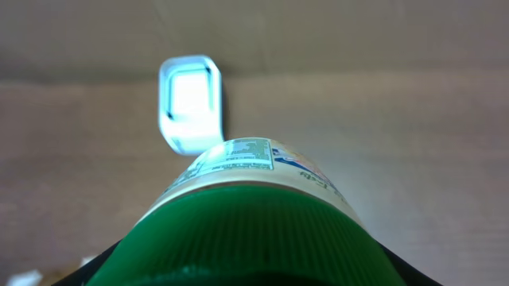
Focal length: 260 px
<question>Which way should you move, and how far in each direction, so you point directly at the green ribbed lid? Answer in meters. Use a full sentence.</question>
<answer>In the wrist camera view, aligning the jaws with the green ribbed lid takes a move of 0.00 meters left and 0.03 meters up.</answer>
